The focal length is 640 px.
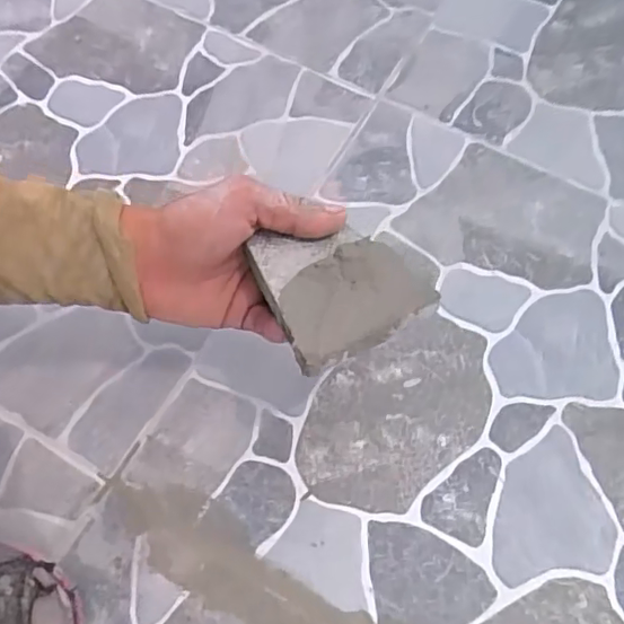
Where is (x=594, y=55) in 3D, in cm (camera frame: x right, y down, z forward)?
(26.2, -23.7, 62.1)

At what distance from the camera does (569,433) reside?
1.524 ft

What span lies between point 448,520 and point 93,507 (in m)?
0.253

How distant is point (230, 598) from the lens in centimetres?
42.2

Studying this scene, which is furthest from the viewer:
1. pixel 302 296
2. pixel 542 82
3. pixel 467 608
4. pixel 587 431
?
pixel 542 82

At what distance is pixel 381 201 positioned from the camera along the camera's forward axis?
1.812ft

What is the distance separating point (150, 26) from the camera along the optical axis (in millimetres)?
633

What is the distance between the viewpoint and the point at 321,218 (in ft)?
1.194

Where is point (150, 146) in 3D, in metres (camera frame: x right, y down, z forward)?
(-0.145, -0.148, 0.586)

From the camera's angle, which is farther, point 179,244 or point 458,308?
point 458,308

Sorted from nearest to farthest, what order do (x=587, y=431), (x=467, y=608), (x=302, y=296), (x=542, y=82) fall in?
(x=302, y=296) < (x=467, y=608) < (x=587, y=431) < (x=542, y=82)

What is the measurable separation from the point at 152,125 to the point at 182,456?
0.300m

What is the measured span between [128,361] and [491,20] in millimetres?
464

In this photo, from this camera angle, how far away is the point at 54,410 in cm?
48.8

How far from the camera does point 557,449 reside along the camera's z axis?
0.459 meters

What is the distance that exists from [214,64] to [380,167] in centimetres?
18.9

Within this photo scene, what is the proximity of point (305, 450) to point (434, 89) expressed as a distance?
34.7cm

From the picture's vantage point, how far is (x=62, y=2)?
649 mm

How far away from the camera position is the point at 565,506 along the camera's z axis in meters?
0.443

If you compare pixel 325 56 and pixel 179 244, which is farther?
pixel 325 56

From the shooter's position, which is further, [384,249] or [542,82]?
[542,82]

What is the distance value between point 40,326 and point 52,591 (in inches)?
8.29

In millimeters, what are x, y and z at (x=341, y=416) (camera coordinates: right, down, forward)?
(22, 78, 474)
